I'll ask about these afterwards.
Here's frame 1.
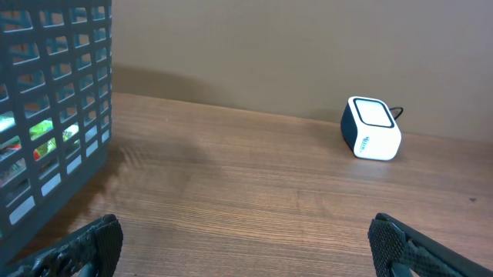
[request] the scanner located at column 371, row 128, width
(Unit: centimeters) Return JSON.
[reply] {"answer_cm": 11.6}
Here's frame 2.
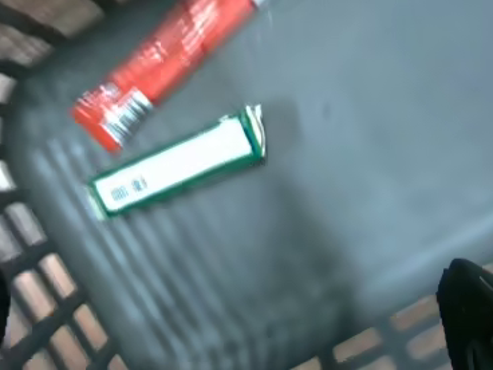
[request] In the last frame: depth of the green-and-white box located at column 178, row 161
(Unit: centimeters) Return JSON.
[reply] {"answer_cm": 22.7}
